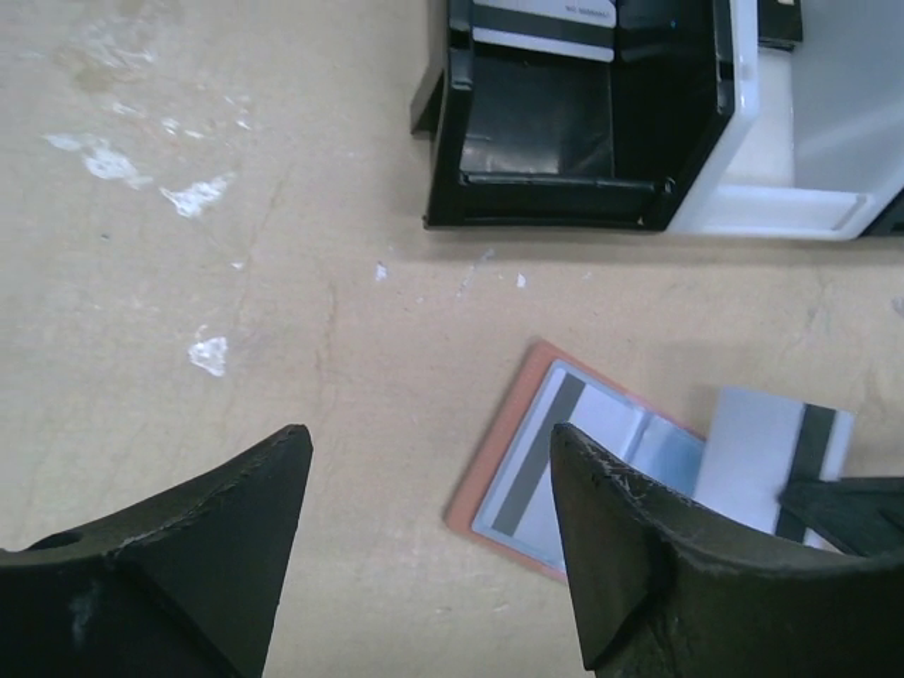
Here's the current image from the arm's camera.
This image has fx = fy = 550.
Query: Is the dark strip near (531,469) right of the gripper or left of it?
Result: right
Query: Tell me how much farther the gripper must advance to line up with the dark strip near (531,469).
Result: about 5.7 cm
